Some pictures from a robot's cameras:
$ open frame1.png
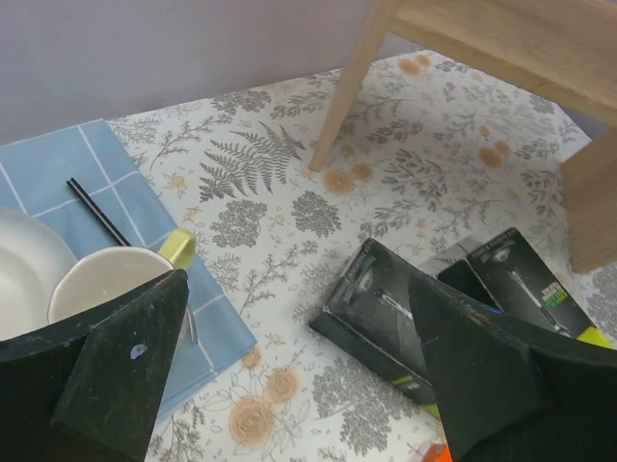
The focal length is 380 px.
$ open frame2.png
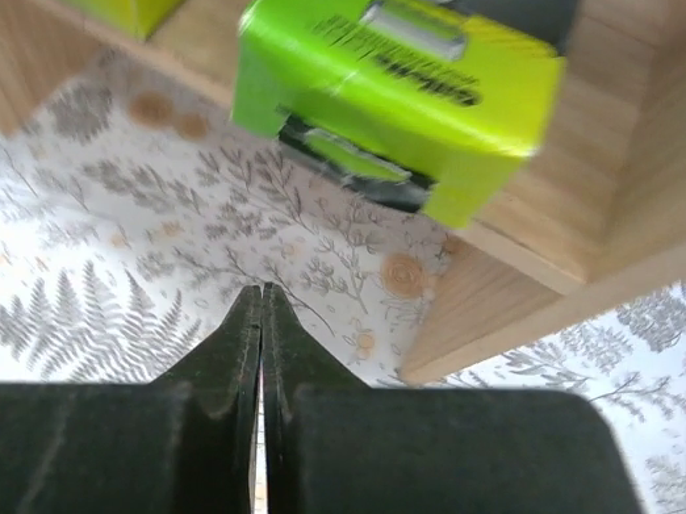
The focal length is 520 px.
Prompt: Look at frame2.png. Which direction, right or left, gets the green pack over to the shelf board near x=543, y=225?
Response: Right

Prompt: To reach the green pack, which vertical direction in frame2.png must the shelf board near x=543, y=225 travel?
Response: Up

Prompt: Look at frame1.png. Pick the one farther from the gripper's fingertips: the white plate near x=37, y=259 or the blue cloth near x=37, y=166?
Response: The blue cloth

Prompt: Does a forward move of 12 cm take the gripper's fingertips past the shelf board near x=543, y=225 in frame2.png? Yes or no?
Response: Yes

